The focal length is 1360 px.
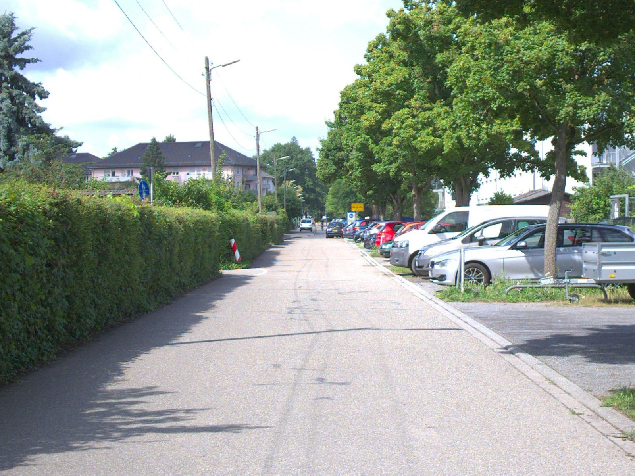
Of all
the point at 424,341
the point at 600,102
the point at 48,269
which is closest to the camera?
the point at 48,269

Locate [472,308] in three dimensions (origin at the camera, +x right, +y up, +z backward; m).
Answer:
(2.61, -1.17, -22.81)

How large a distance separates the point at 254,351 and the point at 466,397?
4.08 metres

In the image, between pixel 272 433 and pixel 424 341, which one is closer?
pixel 272 433

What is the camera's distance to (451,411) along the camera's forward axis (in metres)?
10.7

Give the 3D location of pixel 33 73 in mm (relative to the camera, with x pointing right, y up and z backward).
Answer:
(-15518, 8915, -74559)

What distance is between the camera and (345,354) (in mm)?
14860

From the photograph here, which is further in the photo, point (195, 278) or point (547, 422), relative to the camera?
point (195, 278)

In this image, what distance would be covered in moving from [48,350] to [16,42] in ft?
203

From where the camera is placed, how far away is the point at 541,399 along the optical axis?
1131 centimetres

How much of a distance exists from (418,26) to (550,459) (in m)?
30.3

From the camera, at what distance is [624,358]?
14463 millimetres

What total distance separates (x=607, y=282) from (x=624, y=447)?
14.5 meters

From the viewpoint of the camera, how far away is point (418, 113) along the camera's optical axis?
38.2m

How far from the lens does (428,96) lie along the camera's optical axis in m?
38.2

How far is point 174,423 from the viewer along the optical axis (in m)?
9.88

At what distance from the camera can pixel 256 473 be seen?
8.08 m

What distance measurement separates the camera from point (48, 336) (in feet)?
44.4

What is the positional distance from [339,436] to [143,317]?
1063 centimetres

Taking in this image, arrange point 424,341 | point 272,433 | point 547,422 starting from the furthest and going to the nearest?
point 424,341 → point 547,422 → point 272,433

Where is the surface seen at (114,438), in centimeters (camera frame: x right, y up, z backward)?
(-136, -134, -916)

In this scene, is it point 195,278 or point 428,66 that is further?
point 428,66

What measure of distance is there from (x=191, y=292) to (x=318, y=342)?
11.2 metres
